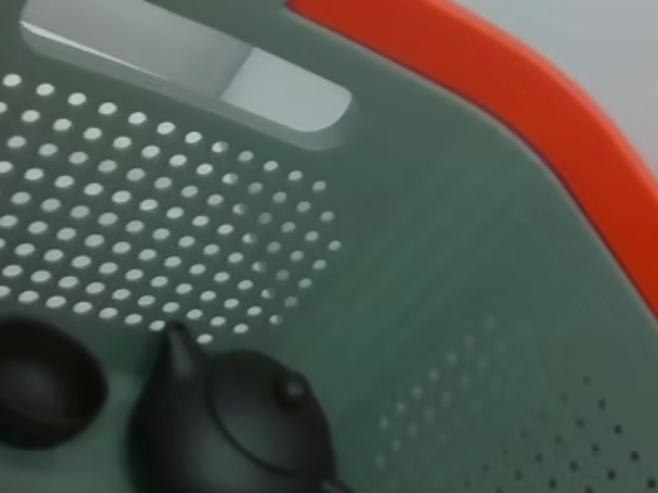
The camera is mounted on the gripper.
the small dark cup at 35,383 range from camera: 36.6 cm
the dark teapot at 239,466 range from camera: 36.0 cm
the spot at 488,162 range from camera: 37.9 cm
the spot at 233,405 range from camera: 37.6 cm
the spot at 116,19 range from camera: 59.0 cm
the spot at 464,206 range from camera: 38.7 cm
